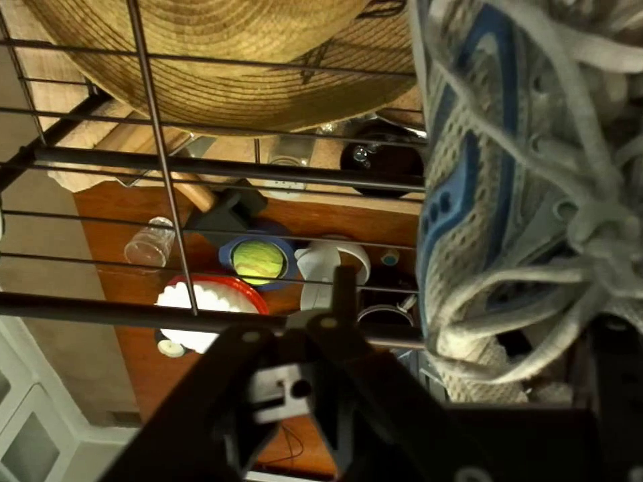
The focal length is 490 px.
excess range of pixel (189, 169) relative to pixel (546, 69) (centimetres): 31
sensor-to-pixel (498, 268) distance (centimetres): 14
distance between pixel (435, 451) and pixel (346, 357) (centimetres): 3
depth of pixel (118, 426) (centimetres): 254
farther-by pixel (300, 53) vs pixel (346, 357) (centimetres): 16
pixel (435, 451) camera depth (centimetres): 7
